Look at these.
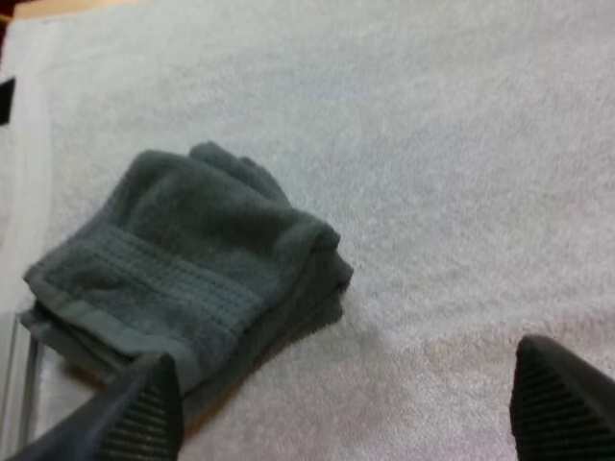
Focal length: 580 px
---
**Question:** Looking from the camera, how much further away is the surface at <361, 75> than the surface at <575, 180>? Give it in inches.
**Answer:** 4.2 inches.

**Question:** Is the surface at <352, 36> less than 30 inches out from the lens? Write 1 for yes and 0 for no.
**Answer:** 1

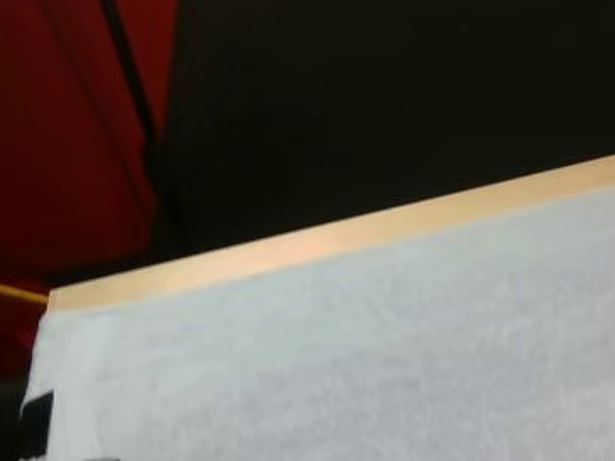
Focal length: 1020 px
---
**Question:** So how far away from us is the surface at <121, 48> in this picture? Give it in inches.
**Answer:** 55.1 inches.

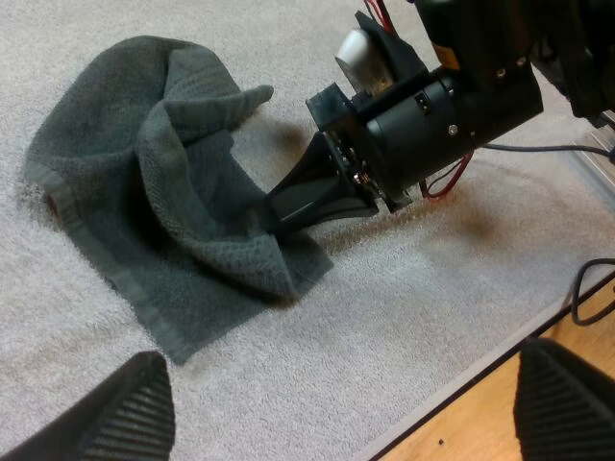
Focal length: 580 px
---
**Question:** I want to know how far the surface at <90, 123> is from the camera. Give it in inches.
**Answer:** 16.2 inches.

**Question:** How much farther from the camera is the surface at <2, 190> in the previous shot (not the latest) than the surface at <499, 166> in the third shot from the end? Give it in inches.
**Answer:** 43.8 inches.

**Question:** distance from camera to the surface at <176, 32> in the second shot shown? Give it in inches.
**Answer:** 54.7 inches.

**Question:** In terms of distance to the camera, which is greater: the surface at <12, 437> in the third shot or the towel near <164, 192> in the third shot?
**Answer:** The towel near <164, 192> in the third shot.

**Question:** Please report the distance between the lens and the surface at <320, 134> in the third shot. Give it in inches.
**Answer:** 13.5 inches.

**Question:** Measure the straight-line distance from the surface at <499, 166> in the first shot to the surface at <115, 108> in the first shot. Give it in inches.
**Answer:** 13.4 inches.

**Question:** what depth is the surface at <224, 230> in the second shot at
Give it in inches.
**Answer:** 61.3 inches.

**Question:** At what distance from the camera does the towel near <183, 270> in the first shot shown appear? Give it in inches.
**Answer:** 13.7 inches.

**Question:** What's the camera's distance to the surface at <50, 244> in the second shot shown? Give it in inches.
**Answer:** 62.6 inches.

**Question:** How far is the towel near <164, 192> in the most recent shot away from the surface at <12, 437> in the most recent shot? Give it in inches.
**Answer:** 6.7 inches.

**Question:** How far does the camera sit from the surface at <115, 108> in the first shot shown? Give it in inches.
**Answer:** 21.1 inches.

